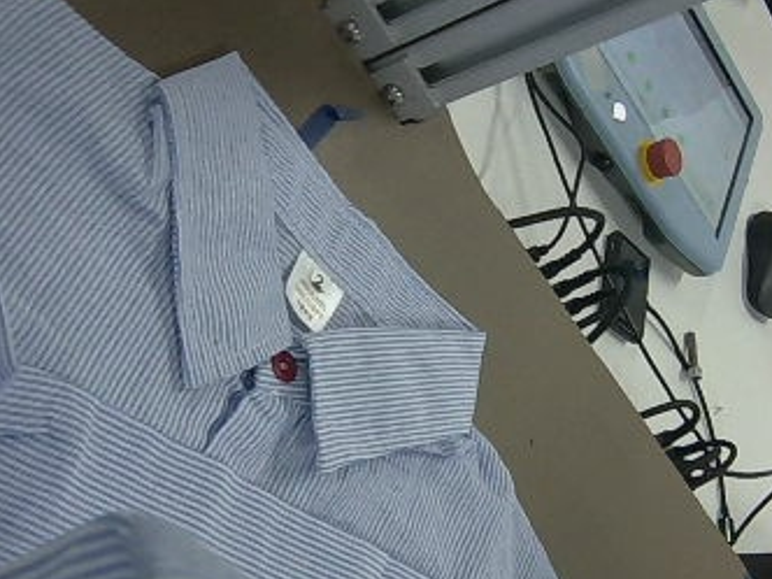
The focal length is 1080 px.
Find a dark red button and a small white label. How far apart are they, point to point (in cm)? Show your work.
Dark red button: pixel (282, 366), depth ≈ 40.1 cm
Small white label: pixel (312, 287), depth ≈ 42.2 cm
Gap across the image ≈ 3.2 cm
Depth gap = 42.2 - 40.1 = 2.1 cm
Straight-line distance = √(gap across the image² + depth gap²) = √(3.2² + 2.1²) = 3.8 cm
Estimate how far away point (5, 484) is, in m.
0.315
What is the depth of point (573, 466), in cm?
54.1
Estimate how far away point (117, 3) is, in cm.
37.3
